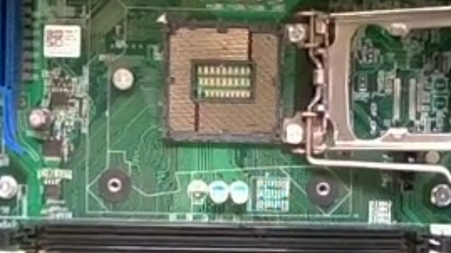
Estimate the distance from the camera to the open processor socket at 223,77.
[A] 23.9 cm
[B] 51.1 cm
[A] 23.9 cm
How far away from the viewer does the motherboard at 89,91 sit?
[A] 24.0 cm
[B] 46.0 cm
[C] 6.5 cm
[D] 12.5 cm
[A] 24.0 cm
how wide would u say the open processor socket at 223,77 is
[A] 4.0 cm
[B] 2.1 cm
[C] 1.1 cm
[D] 7.6 cm
[A] 4.0 cm
